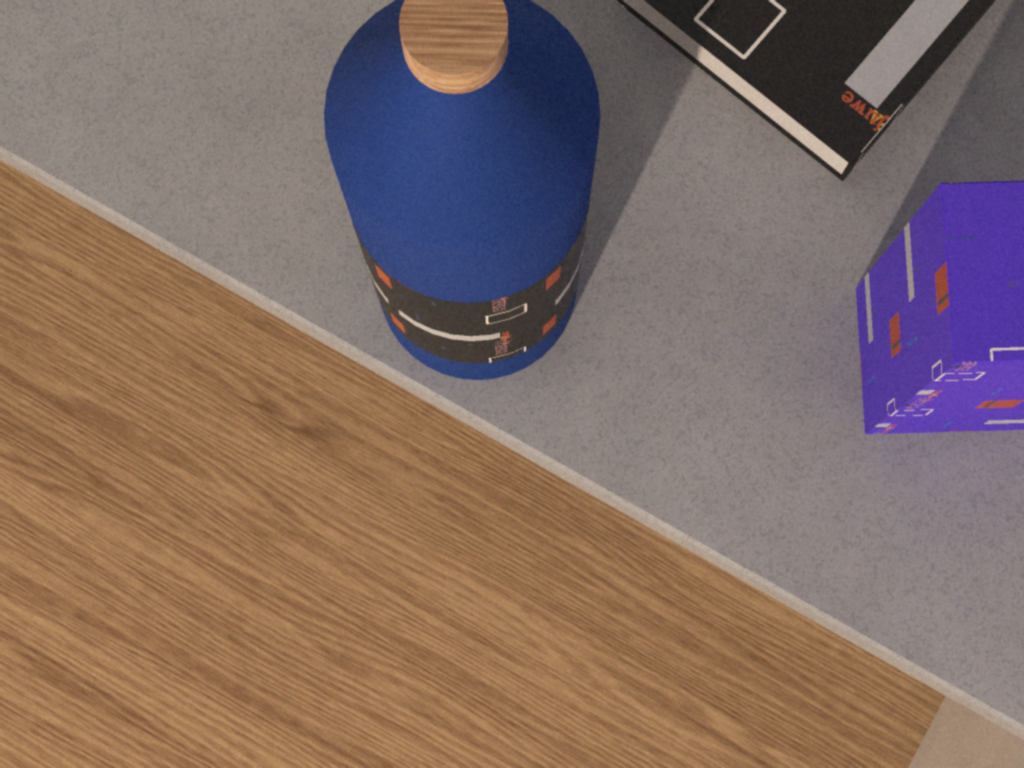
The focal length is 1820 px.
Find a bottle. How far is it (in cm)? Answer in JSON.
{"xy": [467, 175], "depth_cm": 54.5}
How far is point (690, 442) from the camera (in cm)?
79.4
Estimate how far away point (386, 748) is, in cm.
138.1
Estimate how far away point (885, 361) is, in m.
0.746
